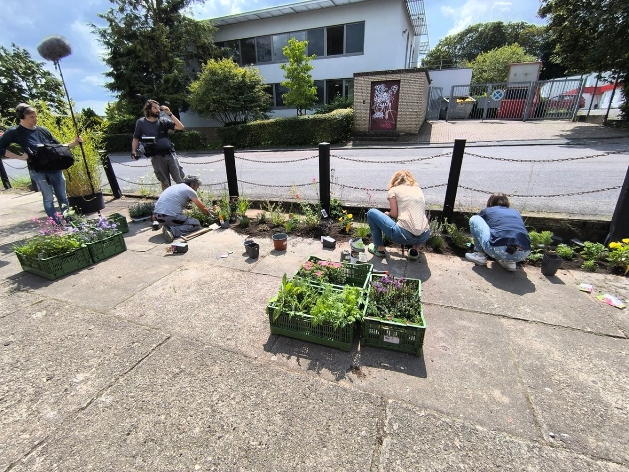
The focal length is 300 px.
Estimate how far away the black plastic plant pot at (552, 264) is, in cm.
351.0
